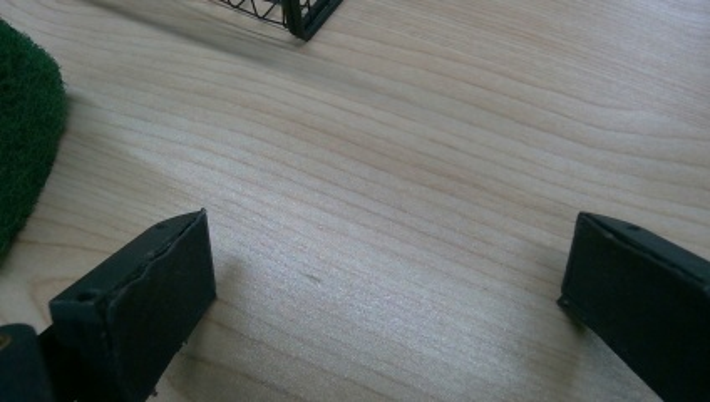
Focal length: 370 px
> does the spot at (196, 315) exceed 10 cm in distance from the camera
Nope.
> Distance, the spot at (359, 252) to the spot at (119, 69)? No need to be exact.
11 cm.
> From this vantage point, how far off is the spot at (113, 277)? No need to be exact.
6 cm.
> Which object lies further away from the lens, the spot at (359, 252) or the spot at (206, 116)?
The spot at (206, 116).
